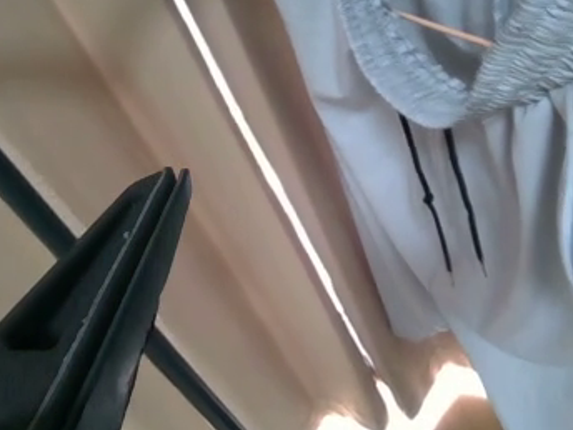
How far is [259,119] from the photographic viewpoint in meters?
0.59

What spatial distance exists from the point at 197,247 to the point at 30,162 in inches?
9.54

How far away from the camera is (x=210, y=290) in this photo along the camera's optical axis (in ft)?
2.66

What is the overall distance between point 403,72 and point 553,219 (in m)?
0.13

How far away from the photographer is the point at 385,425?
104.7 centimetres

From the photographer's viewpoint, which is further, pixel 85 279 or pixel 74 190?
pixel 74 190

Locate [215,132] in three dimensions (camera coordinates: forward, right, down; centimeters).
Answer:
(61.5, -7.9, -9.2)

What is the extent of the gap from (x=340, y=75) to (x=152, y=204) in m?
0.33

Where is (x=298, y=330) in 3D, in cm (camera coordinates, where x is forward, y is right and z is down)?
(88.1, 2.0, 18.8)

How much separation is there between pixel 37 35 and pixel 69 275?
0.51m

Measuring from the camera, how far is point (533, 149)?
0.792 feet

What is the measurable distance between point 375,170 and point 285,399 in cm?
64.7

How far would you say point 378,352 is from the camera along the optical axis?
891 mm

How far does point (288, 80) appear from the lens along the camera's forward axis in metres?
0.55

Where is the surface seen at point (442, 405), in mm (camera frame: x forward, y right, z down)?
(1043, 305, 377)

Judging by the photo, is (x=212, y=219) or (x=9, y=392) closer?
(x=9, y=392)

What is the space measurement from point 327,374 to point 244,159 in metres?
0.49

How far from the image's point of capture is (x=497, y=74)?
8.60 inches

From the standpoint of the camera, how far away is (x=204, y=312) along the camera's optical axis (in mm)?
823

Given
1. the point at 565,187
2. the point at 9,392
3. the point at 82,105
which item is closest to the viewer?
the point at 9,392

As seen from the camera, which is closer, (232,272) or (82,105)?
(82,105)

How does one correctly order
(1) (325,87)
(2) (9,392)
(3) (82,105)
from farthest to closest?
(3) (82,105) > (1) (325,87) > (2) (9,392)

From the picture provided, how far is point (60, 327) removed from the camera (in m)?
0.11
